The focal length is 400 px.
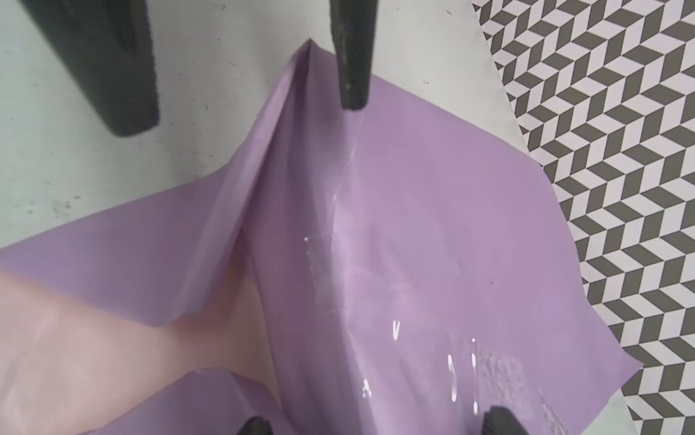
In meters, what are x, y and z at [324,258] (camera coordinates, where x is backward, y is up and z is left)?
(-0.105, -0.010, 0.005)

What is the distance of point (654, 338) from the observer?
432 mm

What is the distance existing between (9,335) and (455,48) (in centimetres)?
50.3

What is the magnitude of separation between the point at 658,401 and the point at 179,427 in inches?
19.96

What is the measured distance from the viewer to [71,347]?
0.124 meters

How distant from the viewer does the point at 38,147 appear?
13.8 cm

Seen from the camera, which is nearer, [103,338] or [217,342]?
[103,338]

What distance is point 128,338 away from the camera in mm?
135

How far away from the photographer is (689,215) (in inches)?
16.53

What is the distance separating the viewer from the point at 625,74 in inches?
18.49

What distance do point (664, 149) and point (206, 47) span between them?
491 mm

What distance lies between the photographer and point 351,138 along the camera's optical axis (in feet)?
0.364

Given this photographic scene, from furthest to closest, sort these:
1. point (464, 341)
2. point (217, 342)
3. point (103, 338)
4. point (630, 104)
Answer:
point (630, 104), point (217, 342), point (103, 338), point (464, 341)

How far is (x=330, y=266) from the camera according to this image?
102mm

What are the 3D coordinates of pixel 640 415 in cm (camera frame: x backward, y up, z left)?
(-43.8, -20.9, -32.9)

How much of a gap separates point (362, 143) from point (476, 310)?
0.058m

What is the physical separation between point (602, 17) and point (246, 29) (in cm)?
47.9

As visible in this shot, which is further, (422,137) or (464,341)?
(422,137)

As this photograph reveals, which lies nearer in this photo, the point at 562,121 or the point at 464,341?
the point at 464,341

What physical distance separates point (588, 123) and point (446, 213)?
46.9 centimetres

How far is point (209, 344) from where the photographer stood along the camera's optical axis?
0.497 ft

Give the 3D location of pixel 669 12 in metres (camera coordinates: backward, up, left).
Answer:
(-0.443, 0.223, -0.372)

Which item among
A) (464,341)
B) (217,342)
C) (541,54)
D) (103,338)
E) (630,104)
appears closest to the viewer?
(464,341)
